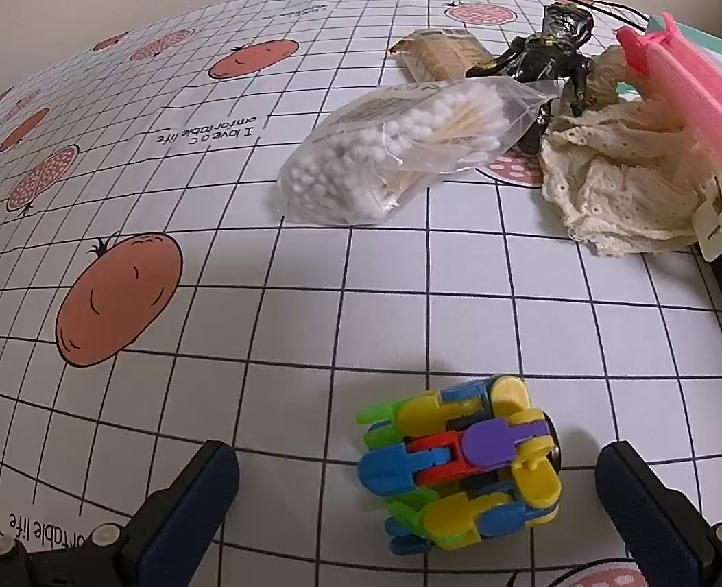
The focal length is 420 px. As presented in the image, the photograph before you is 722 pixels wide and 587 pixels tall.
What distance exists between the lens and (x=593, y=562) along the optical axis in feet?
0.278

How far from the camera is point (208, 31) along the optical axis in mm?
351

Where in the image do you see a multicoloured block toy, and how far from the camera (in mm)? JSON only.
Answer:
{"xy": [462, 464], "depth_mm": 75}

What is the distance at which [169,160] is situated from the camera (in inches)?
8.34

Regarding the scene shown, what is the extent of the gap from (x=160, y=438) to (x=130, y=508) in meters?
0.027

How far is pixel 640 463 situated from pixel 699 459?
45 mm

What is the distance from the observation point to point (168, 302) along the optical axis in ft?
0.504

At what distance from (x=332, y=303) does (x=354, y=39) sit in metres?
0.240

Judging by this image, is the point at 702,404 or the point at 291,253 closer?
the point at 702,404

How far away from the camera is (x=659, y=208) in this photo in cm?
12.3

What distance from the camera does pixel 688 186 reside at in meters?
0.118

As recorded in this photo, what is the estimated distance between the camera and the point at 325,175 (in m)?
0.138

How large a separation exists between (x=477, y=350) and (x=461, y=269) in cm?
3.2

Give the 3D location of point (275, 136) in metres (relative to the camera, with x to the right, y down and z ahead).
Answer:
(-0.046, -0.083, 0.208)

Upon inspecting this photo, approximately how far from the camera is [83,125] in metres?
0.275

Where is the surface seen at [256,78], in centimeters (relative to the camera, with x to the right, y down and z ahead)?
(-7.5, -14.7, 25.7)

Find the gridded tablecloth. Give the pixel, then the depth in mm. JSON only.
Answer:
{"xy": [280, 334], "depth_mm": 139}

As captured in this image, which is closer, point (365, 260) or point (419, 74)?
point (365, 260)

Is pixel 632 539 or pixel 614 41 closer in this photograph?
pixel 632 539
